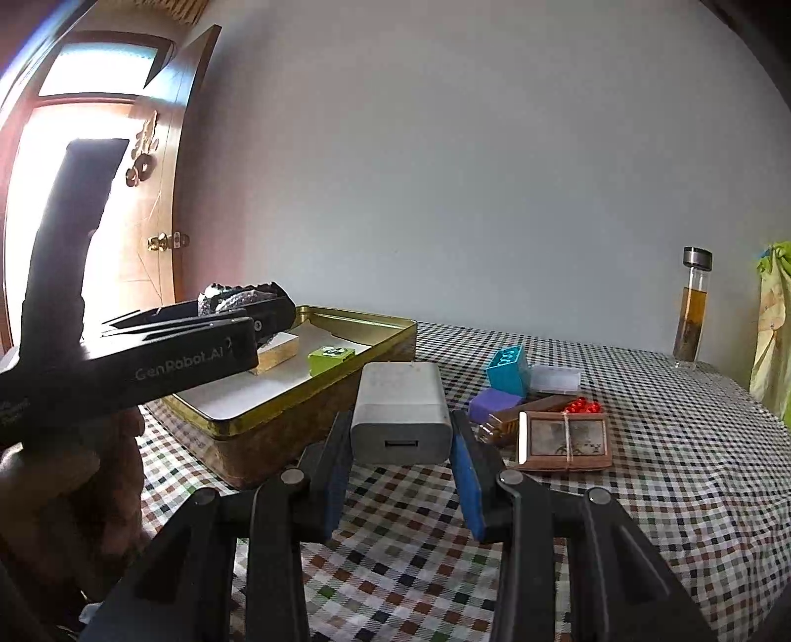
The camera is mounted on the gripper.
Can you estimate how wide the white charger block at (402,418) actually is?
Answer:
34mm
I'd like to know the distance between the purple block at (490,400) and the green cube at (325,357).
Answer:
160mm
